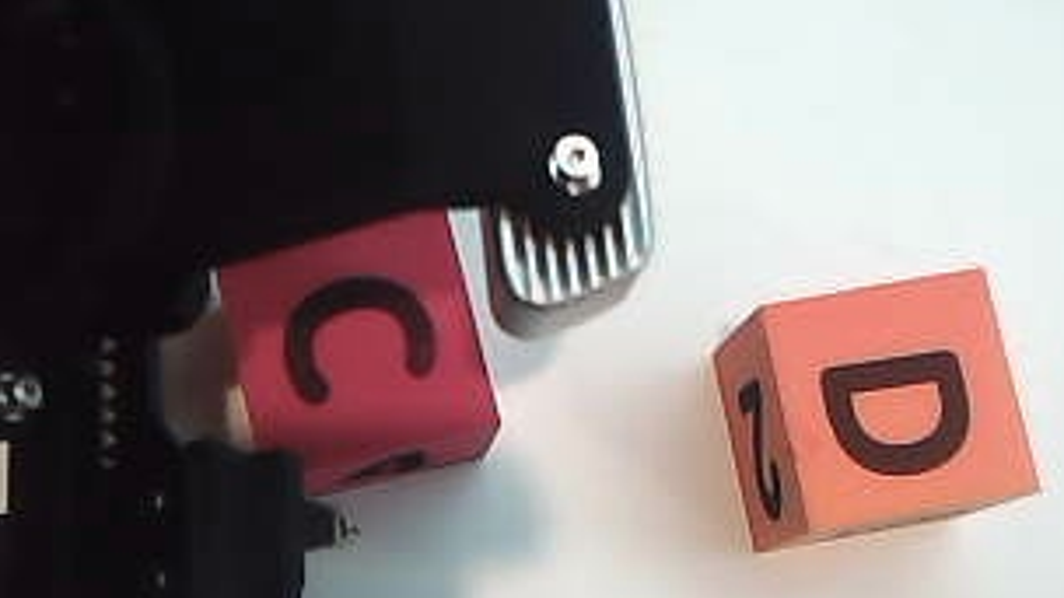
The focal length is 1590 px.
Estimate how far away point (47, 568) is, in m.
0.226
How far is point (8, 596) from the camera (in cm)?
22.8
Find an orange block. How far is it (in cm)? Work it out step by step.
Pixel: (869, 396)
Opposite edges: (733, 435), (1011, 379)
Span in pixels = sqrt((1011 - 733)**2 + (435 - 379)**2) = 284 px
True span ~ 6.3 cm
Depth = focal length * true span / span in pixels = 1590 * 6.3 / 284 = 35.3 cm
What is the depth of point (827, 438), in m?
0.337
